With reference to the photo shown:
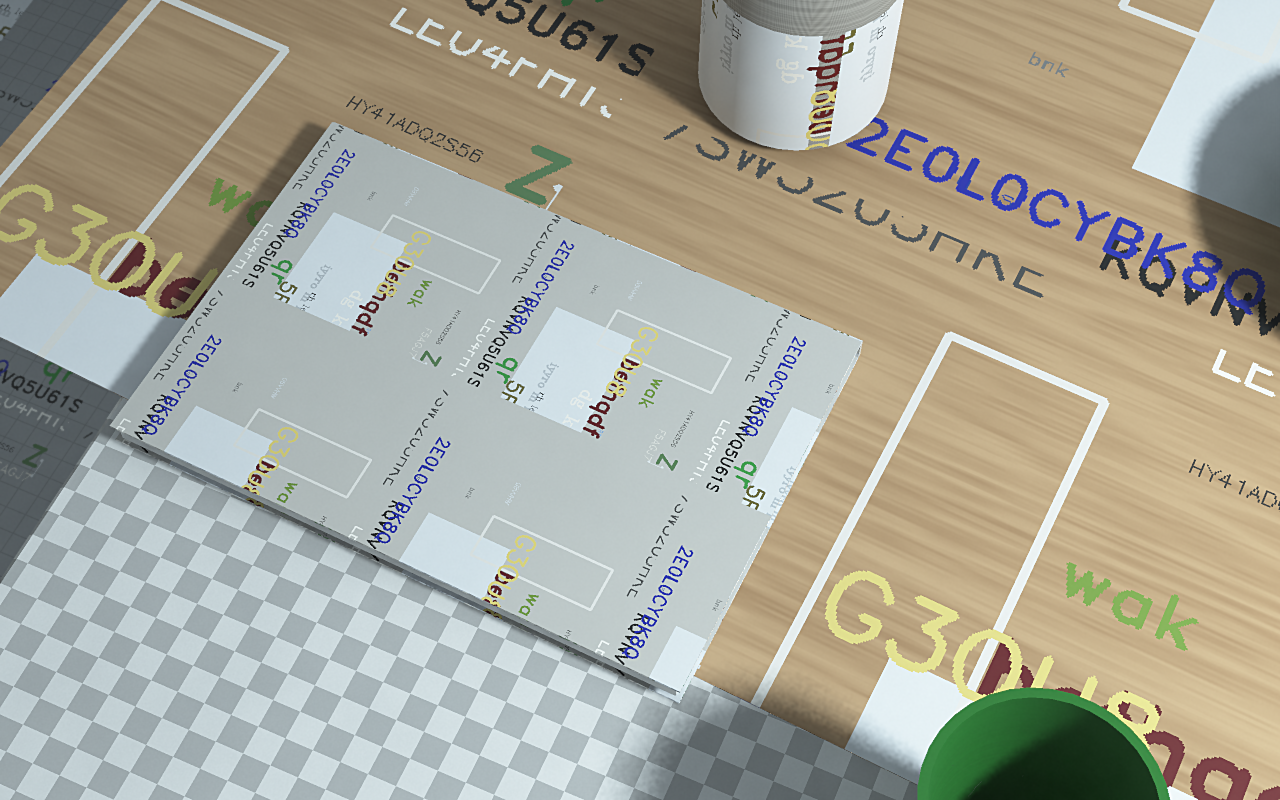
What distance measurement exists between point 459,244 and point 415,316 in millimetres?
34

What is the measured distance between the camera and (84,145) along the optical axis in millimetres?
744

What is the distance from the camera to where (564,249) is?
0.71 meters

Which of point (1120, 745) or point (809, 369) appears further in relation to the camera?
point (809, 369)

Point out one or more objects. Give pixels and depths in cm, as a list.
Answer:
- book (497, 404): 67.6 cm

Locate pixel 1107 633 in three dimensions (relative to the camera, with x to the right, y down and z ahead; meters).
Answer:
(0.154, 0.077, 0.646)

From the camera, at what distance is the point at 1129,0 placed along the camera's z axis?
2.580 ft

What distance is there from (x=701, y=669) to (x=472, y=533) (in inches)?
3.47

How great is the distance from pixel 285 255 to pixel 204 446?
81mm

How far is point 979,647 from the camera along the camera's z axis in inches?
25.33

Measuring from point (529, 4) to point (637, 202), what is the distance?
10.6 cm

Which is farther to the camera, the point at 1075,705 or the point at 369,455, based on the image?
the point at 369,455

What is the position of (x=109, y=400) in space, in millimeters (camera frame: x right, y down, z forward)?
(-407, 0, 1507)

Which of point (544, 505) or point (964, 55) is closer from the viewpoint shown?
point (544, 505)

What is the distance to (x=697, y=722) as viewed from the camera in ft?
2.07

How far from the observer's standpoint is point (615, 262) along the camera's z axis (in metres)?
0.71

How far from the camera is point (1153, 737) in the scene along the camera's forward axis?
0.63m

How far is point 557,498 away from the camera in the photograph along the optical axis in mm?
658
